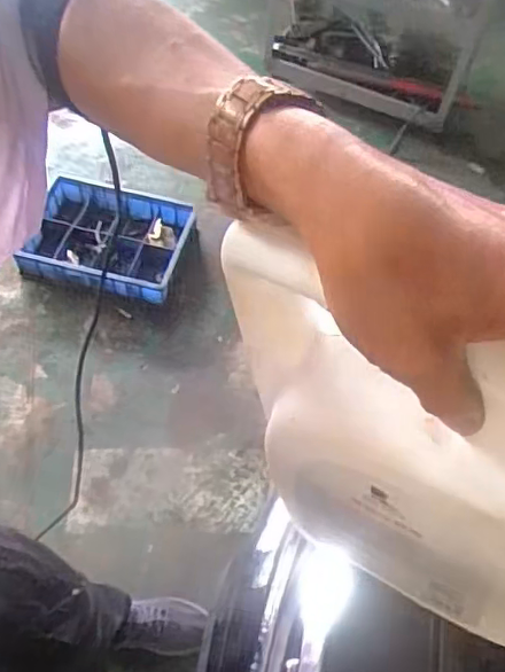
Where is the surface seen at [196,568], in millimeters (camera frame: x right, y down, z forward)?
(-117, 494, 1369)

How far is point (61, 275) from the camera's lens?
67.10 inches

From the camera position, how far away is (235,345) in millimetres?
1660

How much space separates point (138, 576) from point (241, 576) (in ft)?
0.710

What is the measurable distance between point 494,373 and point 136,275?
152.1 cm

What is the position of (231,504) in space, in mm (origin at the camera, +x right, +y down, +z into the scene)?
(-46, 377, 1442)

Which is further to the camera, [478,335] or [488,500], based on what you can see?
[488,500]

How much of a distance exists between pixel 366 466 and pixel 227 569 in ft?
3.812

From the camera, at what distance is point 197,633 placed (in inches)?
50.69

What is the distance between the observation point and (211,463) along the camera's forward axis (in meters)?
1.508

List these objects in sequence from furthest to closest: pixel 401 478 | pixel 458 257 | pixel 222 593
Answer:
pixel 222 593 > pixel 401 478 > pixel 458 257

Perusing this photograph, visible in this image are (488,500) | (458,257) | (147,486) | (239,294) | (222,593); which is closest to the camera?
(458,257)

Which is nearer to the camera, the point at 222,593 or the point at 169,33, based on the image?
the point at 169,33

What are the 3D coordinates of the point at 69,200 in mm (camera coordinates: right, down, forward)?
(-511, -380, 1830)

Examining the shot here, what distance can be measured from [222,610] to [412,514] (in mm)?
1127

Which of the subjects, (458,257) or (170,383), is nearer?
(458,257)

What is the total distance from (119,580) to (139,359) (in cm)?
53.9

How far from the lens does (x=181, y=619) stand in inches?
51.36

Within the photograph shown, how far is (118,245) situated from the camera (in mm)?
1759

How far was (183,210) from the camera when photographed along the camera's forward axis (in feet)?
5.982

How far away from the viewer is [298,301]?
0.310 meters

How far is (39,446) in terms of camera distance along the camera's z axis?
1.488 meters

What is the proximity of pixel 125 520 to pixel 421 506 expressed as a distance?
4.064 ft
